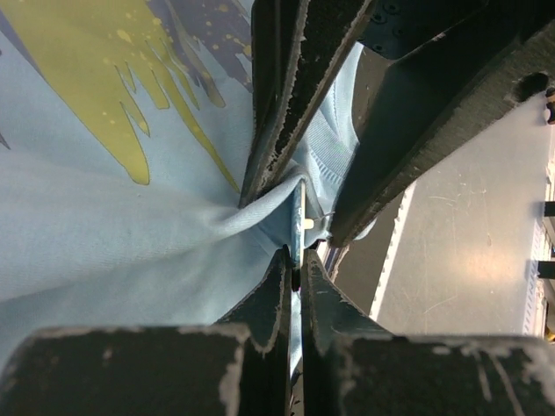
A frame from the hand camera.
Could you tell me how far apart the point at x=176, y=245 and the point at x=398, y=147 really are in cm?
Answer:
Looks like 9.1cm.
Could you tell me how far apart the point at x=493, y=104 and the point at x=3, y=361 really are in cm?
Answer:
Looks like 16.2cm.
Could you tell me how far apart the point at x=45, y=21 and the point at x=195, y=307 really are in cm?
Answer:
Looks like 12.0cm.
The point at x=45, y=21 — depth in cm?
Answer:
Maybe 13.6cm.
How far from the camera would you say the point at x=398, y=147 is in cm?
Answer:
Close to 11.6cm.
